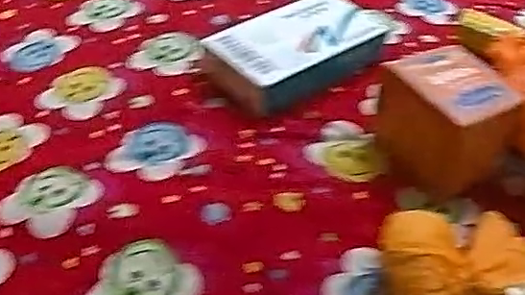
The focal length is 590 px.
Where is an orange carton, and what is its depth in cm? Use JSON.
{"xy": [447, 113], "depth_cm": 22.9}
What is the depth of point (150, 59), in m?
0.297
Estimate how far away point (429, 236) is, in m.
0.211
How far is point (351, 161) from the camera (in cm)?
26.7
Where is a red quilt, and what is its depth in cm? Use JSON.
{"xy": [32, 195], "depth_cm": 22.2}
